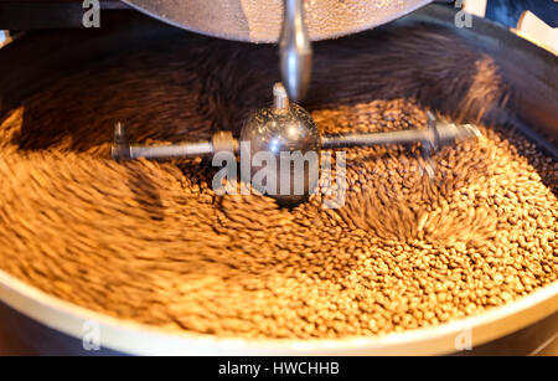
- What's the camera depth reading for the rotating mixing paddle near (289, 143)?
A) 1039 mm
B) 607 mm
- A)
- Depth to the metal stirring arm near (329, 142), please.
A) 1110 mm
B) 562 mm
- A)
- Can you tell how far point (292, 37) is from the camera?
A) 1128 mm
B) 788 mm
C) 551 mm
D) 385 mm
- B)
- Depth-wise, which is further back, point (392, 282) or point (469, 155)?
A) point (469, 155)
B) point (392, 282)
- A)
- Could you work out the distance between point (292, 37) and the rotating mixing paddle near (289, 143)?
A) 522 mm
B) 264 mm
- B)
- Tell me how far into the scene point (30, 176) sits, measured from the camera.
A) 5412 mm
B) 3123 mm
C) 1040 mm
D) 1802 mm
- C)
